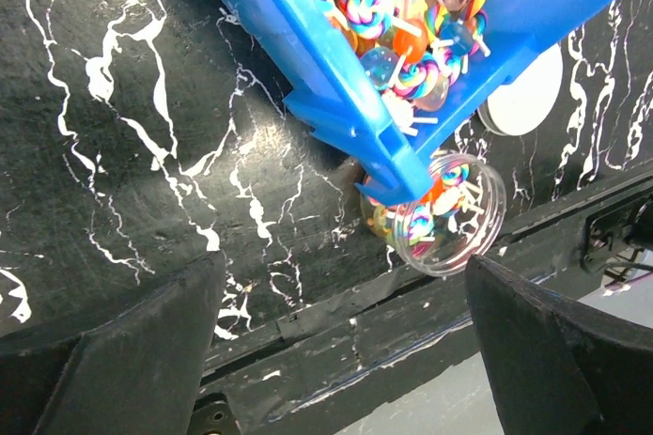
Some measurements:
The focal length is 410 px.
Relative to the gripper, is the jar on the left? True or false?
false
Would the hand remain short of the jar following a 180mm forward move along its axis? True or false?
false
